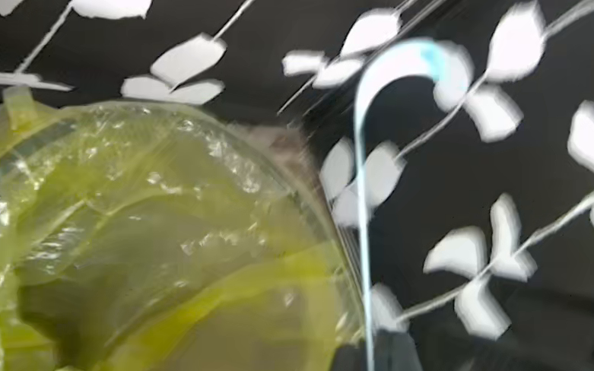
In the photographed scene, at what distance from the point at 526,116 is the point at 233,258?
473mm

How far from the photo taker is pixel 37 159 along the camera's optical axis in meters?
0.25

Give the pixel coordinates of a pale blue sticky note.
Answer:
(363, 201)

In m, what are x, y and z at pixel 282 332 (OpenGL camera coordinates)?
(-0.006, -0.088, -0.375)

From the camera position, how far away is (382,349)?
0.309 feet

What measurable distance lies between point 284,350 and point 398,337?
0.944ft

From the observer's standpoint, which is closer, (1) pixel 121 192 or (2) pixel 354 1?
(1) pixel 121 192

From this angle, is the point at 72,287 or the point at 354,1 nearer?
the point at 72,287

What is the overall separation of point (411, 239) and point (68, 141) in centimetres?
62.0

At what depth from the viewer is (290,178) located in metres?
0.36

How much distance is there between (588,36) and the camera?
60.1 cm

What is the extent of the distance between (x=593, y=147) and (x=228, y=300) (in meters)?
0.49

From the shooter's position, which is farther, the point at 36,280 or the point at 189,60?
the point at 189,60

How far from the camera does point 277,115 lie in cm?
87.0

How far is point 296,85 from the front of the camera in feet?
2.65

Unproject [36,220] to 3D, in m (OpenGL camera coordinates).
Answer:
(-0.149, -0.014, -0.331)

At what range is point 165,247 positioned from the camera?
0.40 m

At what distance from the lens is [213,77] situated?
0.71 metres
